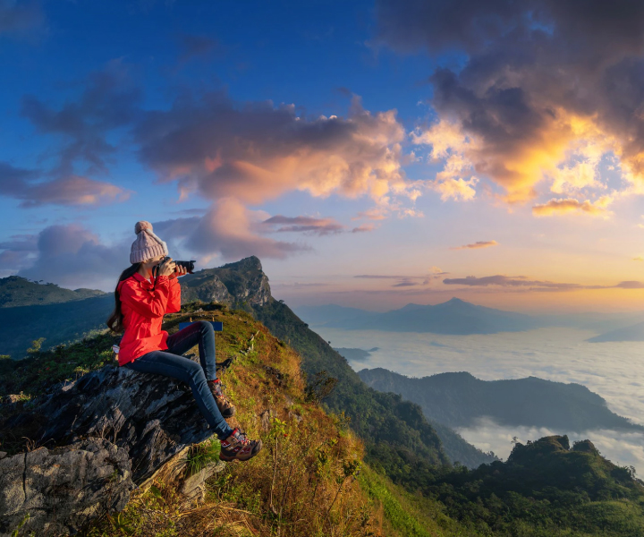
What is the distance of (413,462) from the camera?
54375 mm

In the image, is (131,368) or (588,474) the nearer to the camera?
(131,368)

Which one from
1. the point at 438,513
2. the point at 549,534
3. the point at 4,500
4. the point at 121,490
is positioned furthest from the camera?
the point at 549,534

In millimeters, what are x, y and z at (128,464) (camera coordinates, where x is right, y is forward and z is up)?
(-1751, 2850, -1776)

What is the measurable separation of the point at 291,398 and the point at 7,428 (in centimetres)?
754

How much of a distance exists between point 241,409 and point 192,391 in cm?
306

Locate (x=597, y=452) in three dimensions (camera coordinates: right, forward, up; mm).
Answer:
(55238, 63281, -36915)

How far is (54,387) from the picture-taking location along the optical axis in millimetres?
4941

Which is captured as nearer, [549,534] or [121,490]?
[121,490]

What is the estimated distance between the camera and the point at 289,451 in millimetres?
4395

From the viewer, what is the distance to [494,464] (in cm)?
6166

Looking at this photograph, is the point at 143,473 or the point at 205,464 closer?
the point at 143,473

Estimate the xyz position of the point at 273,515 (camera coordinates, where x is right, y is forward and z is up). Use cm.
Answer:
(-56, 359, -282)

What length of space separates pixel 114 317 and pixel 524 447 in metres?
93.3

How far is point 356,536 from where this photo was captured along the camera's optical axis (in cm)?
396

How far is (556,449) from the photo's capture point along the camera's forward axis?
215 ft

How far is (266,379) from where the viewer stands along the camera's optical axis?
9750 millimetres

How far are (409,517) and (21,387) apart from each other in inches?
621

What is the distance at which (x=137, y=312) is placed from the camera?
3496mm

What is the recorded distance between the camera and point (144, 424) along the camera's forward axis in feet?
10.6

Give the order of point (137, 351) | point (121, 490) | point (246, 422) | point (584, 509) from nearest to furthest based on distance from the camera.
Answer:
point (121, 490)
point (137, 351)
point (246, 422)
point (584, 509)

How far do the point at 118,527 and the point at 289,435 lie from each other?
86.8 inches

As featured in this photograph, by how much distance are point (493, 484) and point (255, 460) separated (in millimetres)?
62581
